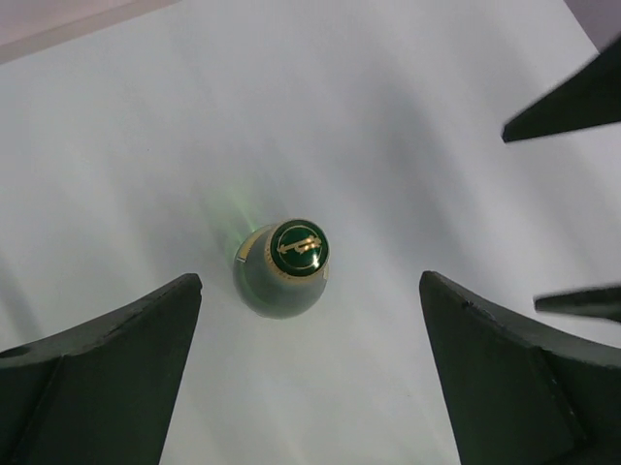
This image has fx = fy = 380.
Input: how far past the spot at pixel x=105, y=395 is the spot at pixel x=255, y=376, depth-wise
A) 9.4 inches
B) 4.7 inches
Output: A
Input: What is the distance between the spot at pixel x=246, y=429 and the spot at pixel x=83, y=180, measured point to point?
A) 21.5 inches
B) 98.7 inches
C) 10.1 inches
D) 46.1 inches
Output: C
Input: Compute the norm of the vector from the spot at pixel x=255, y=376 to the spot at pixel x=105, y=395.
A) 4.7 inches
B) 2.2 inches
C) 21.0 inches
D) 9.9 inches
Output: D
